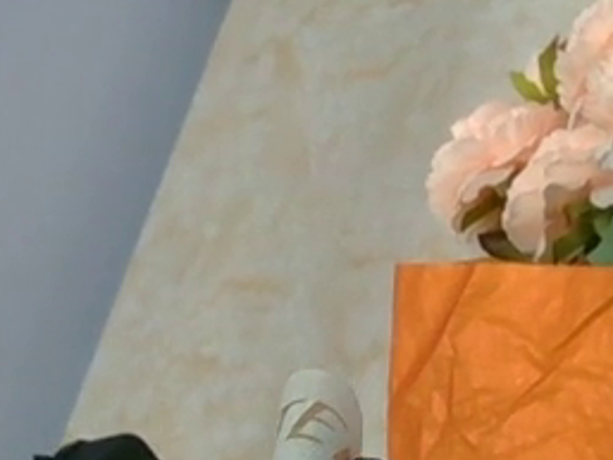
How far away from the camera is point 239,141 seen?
70.6cm

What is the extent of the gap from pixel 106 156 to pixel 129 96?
5.2 centimetres

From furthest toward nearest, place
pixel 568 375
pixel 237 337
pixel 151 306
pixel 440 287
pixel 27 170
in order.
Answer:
pixel 27 170
pixel 151 306
pixel 237 337
pixel 440 287
pixel 568 375

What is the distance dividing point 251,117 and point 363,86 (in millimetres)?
108

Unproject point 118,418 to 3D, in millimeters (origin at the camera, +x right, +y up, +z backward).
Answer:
(-121, -123, -667)

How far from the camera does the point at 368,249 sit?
556 mm

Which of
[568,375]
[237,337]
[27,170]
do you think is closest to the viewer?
[568,375]

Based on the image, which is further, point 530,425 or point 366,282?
point 366,282

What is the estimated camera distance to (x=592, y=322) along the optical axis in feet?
1.14

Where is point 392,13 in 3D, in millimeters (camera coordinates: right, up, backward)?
(53, 130, -642)

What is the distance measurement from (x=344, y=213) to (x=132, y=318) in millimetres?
198

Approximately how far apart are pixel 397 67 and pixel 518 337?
0.914 feet

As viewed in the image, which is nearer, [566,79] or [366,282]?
[566,79]

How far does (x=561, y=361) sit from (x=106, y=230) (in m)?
0.51

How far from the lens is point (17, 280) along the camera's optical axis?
2.485 ft

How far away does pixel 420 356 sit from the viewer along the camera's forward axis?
1.311ft

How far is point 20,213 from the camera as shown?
2.497ft

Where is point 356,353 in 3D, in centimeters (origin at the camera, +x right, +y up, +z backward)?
(2.6, -6.4, -52.6)

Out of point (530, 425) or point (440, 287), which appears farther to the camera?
point (440, 287)

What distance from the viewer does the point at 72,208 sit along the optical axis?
786 millimetres

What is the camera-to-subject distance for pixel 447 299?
39.2 centimetres

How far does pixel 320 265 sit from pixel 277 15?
23.6 cm

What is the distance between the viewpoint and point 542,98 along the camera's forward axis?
0.48 meters
